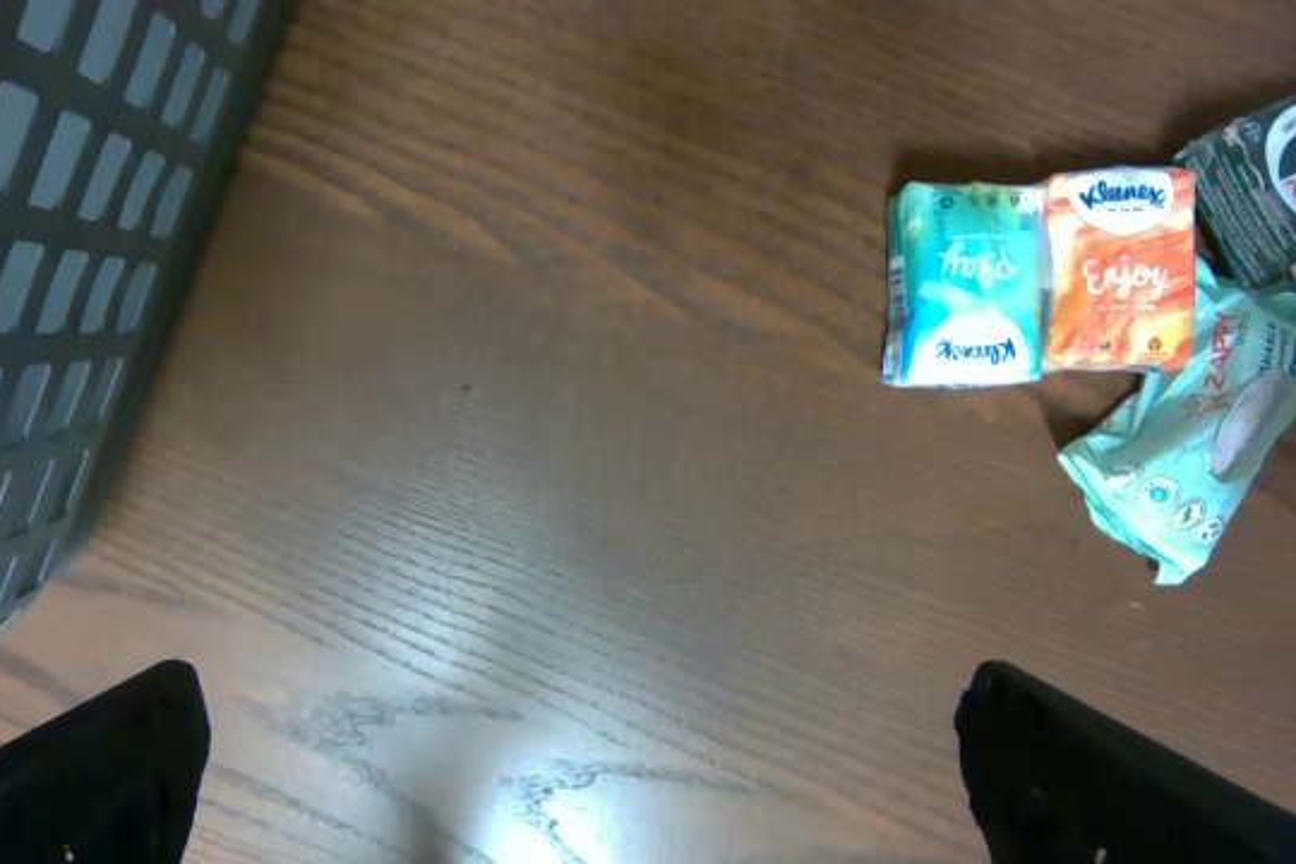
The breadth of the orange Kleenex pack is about 5.0 centimeters.
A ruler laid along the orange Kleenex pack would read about 7.3 centimeters.
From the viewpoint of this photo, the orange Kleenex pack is 28.0 centimeters away.
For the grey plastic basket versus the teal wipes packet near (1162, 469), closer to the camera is the grey plastic basket.
